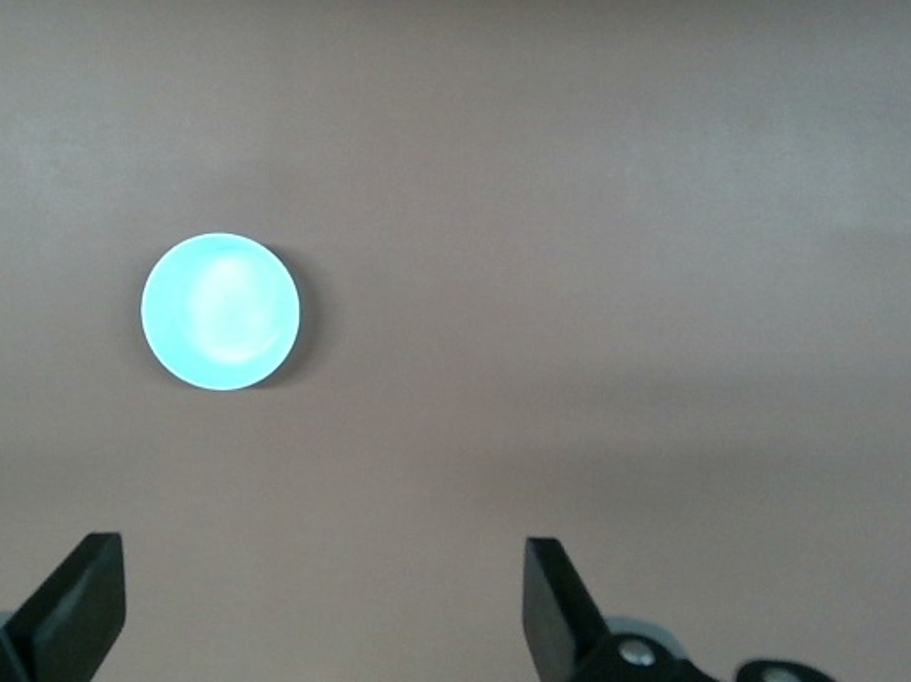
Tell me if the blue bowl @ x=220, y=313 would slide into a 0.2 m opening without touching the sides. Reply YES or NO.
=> YES
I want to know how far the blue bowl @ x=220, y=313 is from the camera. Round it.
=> Close to 55 cm.
